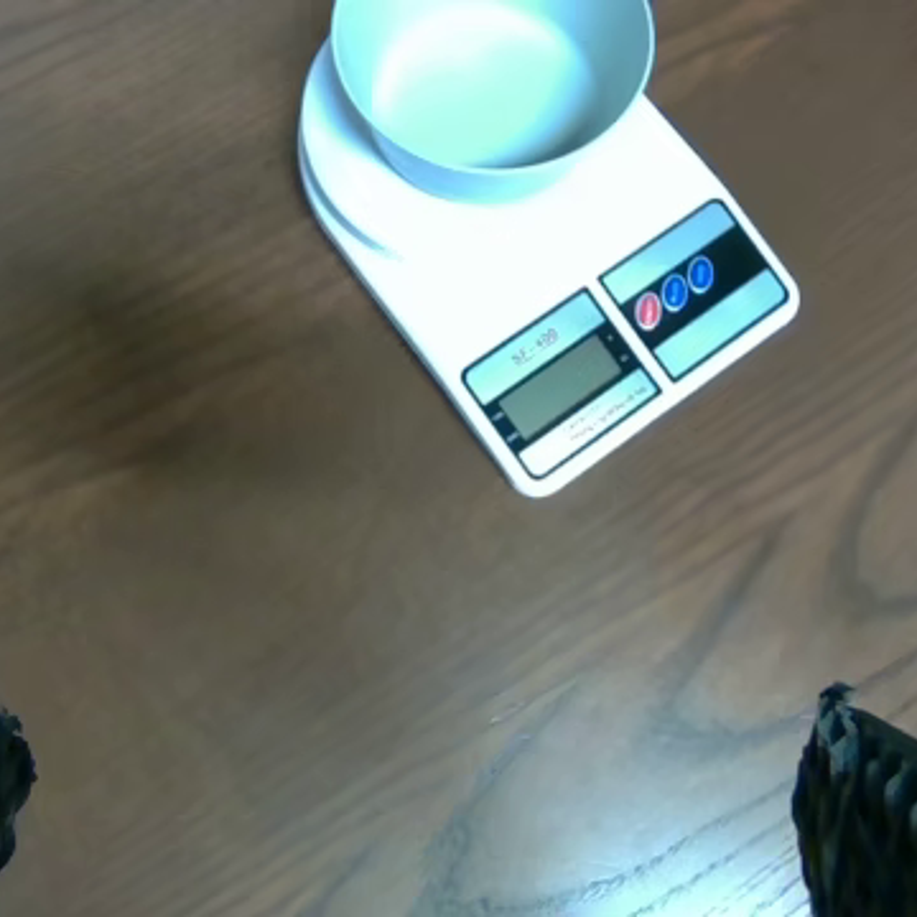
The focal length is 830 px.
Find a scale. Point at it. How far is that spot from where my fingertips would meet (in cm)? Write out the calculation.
Where the fingertips would meet: at (411, 752), depth ≈ 9.5 cm
Scale: at (579, 296), depth ≈ 34.8 cm
Ahead = object depth − fingertip depth = 34.8 − 9.5 = 25.3 cm
Right of the fingertips ≈ 6.8 cm
Down from the fingertips ≈ -10.2 cm
Total distance = √(ahead² + right² + down²) = √(25.3² + 6.8² + (-10.2)²) = 28.1 cm
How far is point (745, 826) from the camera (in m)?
0.324
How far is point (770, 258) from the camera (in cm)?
35.8
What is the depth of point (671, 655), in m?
0.337
